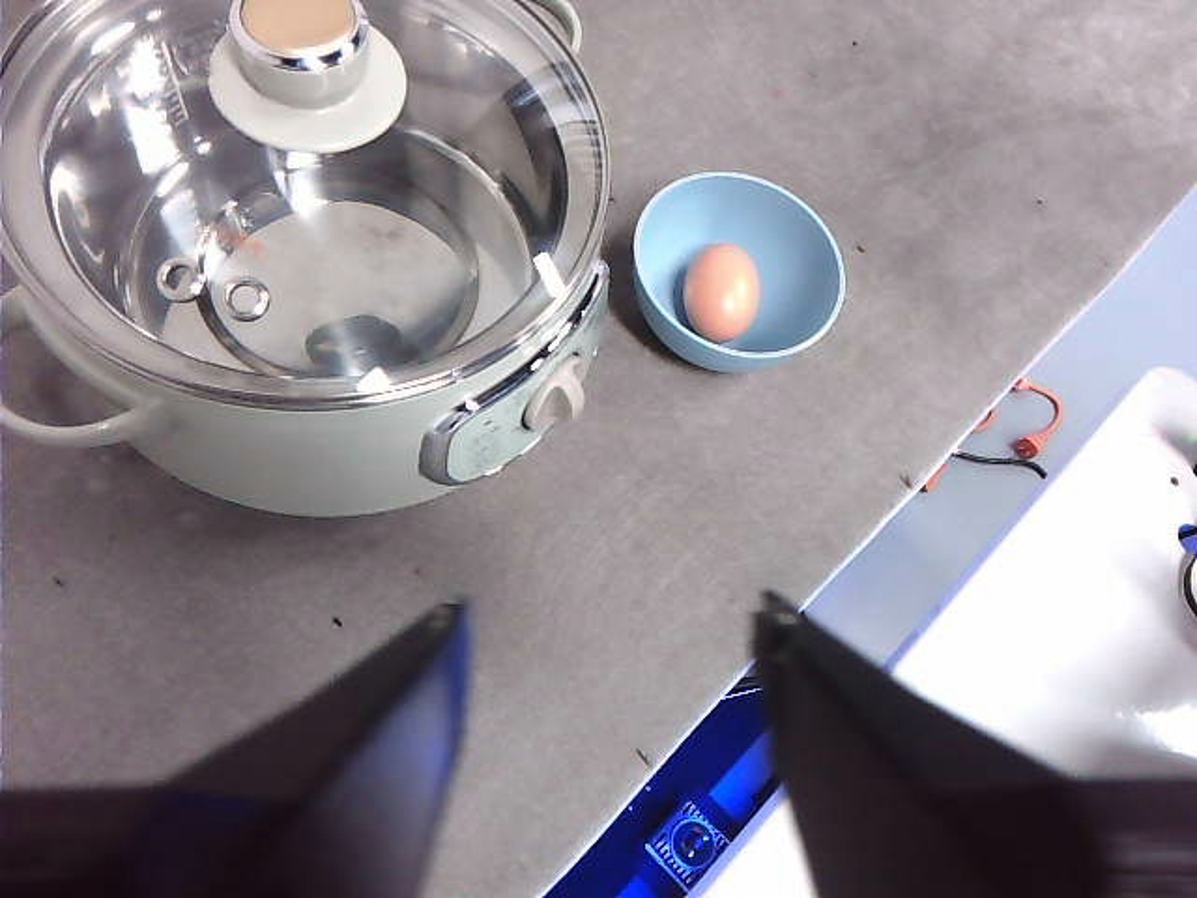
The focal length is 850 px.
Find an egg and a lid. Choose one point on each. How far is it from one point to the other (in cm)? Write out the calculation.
Egg: at (721, 294), depth ≈ 46.8 cm
Lid: at (238, 266), depth ≈ 43.5 cm
Difference across the image ≈ 25.0 cm
Depth difference = 46.8 - 43.5 = 3.3 cm
Distance = √(difference across the image² + depth difference²) = √(25.0² + 3.3²) = 25.2 cm
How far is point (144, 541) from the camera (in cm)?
40.2
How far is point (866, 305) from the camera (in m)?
0.529
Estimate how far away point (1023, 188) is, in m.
0.591
